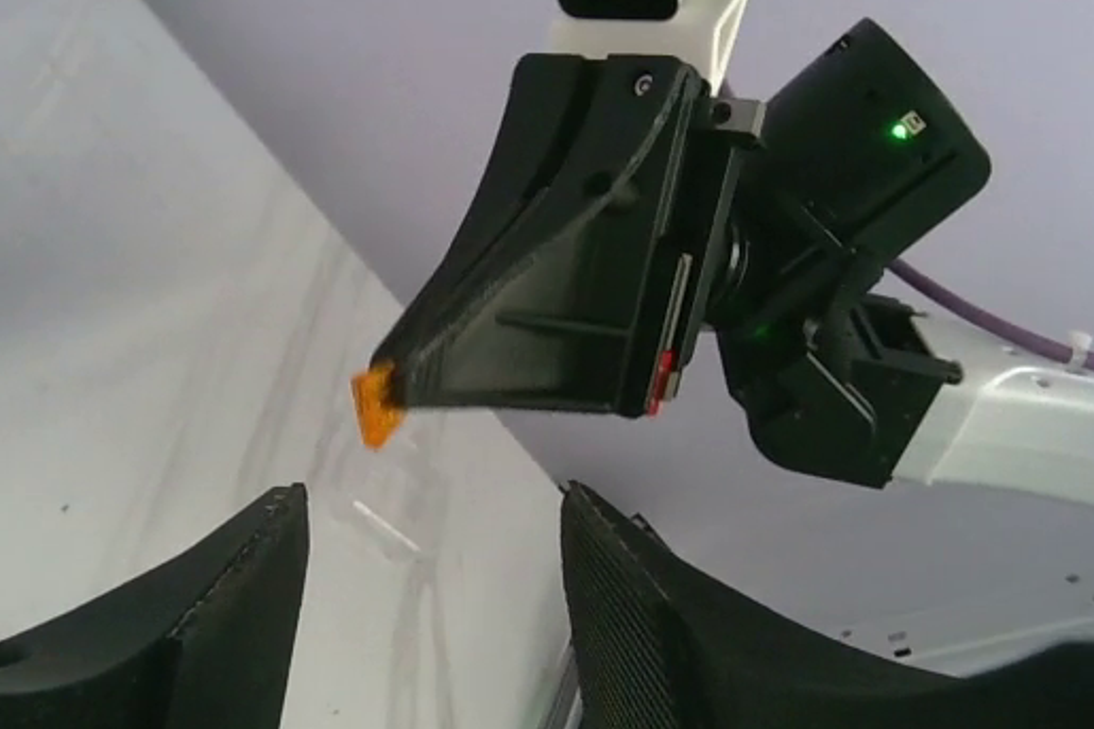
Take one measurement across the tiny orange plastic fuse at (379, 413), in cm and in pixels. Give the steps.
True size ≈ 1.7 cm
Endpoints: (369, 371), (387, 441)
Size in the image = √((387 − 369)² + (441 − 371)²) = 72 px
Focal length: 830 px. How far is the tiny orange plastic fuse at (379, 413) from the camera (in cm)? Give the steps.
Distance = focal length × true size ÷ size in the image = 830 × 1.7 ÷ 72 = 19.6 cm
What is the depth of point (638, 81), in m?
0.231
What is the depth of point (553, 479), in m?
0.783
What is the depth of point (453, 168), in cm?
72.9
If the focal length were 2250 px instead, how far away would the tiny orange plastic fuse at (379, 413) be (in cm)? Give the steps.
Distance = focal length × true size ÷ size in the image = 2250 × 1.7 ÷ 72 = 53.1 cm
